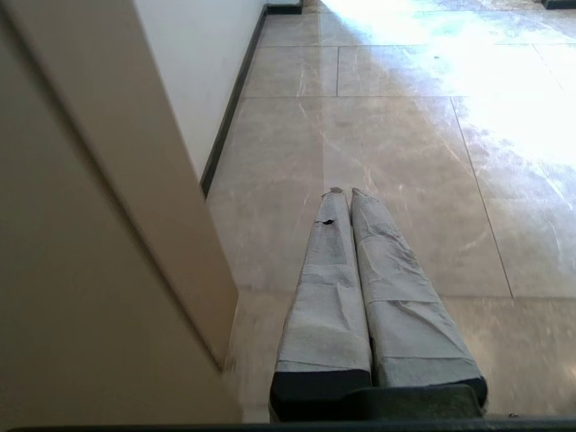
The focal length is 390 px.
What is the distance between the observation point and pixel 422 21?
1821 mm

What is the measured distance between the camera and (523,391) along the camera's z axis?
698 millimetres

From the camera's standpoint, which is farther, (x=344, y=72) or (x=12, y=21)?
(x=344, y=72)

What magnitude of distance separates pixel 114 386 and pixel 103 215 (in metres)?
0.140

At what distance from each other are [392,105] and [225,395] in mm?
1103

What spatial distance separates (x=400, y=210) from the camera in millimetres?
1031

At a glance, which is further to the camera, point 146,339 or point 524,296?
point 524,296

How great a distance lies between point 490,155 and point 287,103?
710 millimetres

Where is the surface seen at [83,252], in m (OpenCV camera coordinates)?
(-0.146, 0.026, 0.291)

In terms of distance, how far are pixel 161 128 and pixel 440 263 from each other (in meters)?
0.688

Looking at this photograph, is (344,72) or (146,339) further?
(344,72)

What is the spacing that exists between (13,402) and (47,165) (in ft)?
0.455

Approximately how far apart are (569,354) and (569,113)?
900 mm

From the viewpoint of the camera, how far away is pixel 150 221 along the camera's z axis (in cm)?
48.1

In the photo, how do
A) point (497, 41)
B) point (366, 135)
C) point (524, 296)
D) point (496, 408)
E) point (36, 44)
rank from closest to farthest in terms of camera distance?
point (36, 44) < point (496, 408) < point (524, 296) < point (366, 135) < point (497, 41)

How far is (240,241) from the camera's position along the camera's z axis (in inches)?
39.71

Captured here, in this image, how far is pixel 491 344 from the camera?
76.4cm

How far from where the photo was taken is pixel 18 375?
0.232 meters

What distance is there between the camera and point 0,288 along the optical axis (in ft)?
0.724

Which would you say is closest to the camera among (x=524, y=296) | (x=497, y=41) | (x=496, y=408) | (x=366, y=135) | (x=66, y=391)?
(x=66, y=391)

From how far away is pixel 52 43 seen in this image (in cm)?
32.2

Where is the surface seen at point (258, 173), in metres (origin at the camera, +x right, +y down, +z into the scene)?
(-0.084, -0.125, 1.178)

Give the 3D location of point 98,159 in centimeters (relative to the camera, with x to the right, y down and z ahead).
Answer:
(-17.8, -5.3, 38.2)
